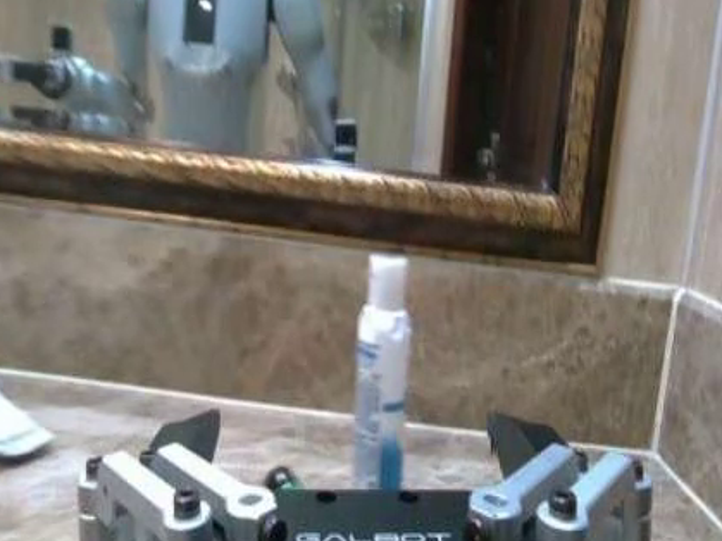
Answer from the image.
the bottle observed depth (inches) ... 16.0
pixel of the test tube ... not in this picture
